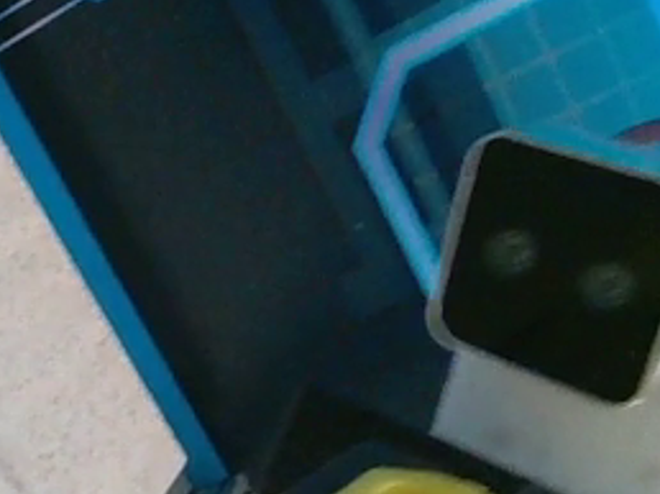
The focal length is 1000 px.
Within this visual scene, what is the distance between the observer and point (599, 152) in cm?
17.6

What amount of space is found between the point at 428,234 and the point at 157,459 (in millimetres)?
244

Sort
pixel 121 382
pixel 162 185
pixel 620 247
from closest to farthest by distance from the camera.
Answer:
pixel 620 247 → pixel 121 382 → pixel 162 185

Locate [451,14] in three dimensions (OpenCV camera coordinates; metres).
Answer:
(0.077, -0.149, 0.657)

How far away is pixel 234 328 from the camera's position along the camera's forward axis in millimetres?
745

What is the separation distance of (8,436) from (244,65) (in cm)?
29.8

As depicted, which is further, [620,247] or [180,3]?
[180,3]

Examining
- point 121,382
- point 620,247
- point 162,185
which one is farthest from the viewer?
point 162,185

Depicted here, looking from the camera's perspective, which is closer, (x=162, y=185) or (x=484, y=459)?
(x=484, y=459)

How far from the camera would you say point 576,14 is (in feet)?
2.111

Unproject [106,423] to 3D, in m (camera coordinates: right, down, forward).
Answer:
(-0.146, 0.115, 0.637)

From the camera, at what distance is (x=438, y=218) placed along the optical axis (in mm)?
695

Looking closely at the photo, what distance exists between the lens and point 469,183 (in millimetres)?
184

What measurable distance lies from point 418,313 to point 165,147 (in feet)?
0.712

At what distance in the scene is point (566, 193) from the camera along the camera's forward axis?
175 mm

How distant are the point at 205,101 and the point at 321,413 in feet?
1.744

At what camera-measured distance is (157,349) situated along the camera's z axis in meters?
0.757

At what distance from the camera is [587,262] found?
0.574 feet

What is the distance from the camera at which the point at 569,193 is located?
0.573 feet

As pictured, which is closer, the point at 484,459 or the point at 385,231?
the point at 484,459

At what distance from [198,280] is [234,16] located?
0.192 m

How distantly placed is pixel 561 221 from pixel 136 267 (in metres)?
0.600

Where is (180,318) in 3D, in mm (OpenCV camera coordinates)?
(-114, 55, 751)
